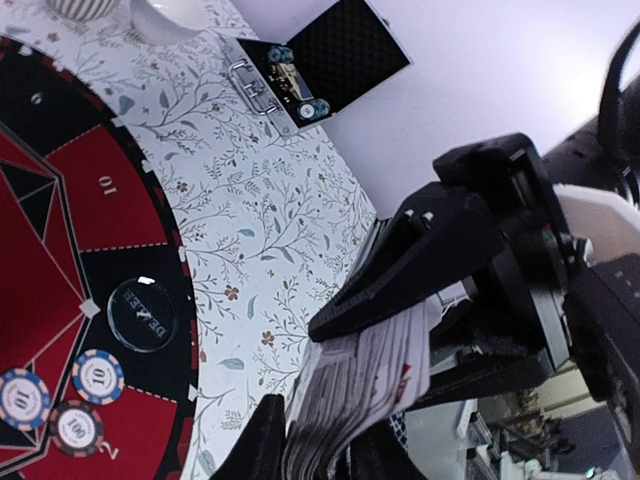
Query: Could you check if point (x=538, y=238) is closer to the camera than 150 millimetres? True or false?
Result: True.
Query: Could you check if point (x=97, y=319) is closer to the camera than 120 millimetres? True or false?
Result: False.
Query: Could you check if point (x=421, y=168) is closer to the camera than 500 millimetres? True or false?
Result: False.
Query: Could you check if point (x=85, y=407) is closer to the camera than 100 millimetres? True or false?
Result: False.
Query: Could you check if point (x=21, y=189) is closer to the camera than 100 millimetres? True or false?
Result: False.
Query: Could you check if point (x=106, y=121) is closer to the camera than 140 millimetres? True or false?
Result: False.
